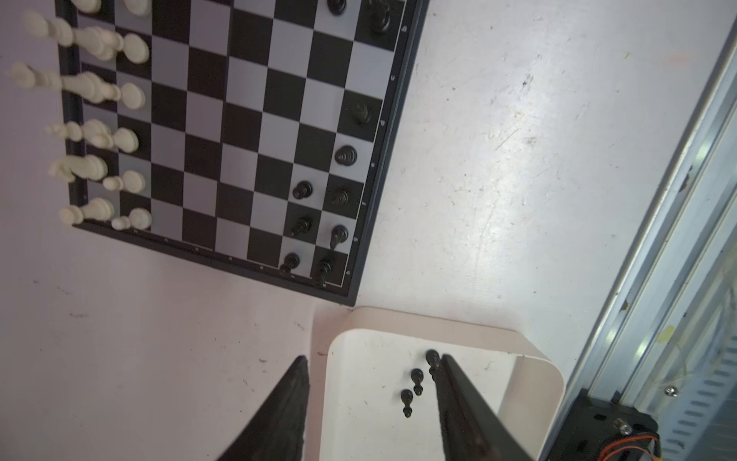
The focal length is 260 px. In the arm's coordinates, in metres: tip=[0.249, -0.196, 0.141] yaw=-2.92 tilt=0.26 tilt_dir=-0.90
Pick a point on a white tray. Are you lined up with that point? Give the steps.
White tray: pixel (359, 419)
Going straight down, the gripper lands at: (385, 252)
Offset right in the image: about -0.025 m
Offset up in the image: about -0.176 m
Image right, in the arm's axes = (cos(yaw), sin(yaw)) = (cos(-2.92), sin(-2.92)) = (-0.976, -0.220)
Image up, in the arm's axes = (-sin(yaw), cos(yaw)) = (0.220, -0.976)
Move = offset right * image right + offset up * image up = -0.025 * (-0.976, -0.220) + (-0.176) * (0.220, -0.976) = (-0.014, 0.177) m
New position = tip + move = (0.249, -0.196) + (-0.014, 0.177) = (0.235, -0.019) m
Length of the move = sqrt((-0.014)^2 + 0.177^2) = 0.178 m
Lined up (within 0.02 m)? 0.178 >= 0.02, so no
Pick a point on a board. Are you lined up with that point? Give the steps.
Board: pixel (207, 131)
Going straight down, the gripper lands at: (385, 252)
Offset right in the image: about -0.132 m
Offset up in the image: about 0.091 m
Image right, in the arm's axes = (cos(yaw), sin(yaw)) = (cos(-2.92), sin(-2.92)) = (-0.976, -0.220)
Image up, in the arm's axes = (-sin(yaw), cos(yaw)) = (0.220, -0.976)
Move = offset right * image right + offset up * image up = -0.132 * (-0.976, -0.220) + 0.091 * (0.220, -0.976) = (0.149, -0.060) m
New position = tip + move = (0.249, -0.196) + (0.149, -0.060) = (0.398, -0.256) m
Length of the move = sqrt(0.149^2 + (-0.060)^2) = 0.161 m
Lined up (within 0.02 m)? 0.161 >= 0.02, so no
